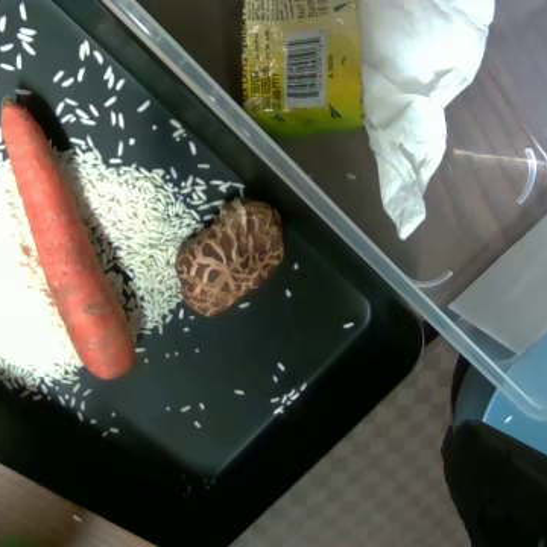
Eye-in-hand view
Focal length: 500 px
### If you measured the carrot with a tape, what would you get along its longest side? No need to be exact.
5 inches

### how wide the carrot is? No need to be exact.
1 inch

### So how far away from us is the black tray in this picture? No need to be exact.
12 inches

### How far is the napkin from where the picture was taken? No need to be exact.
9 inches

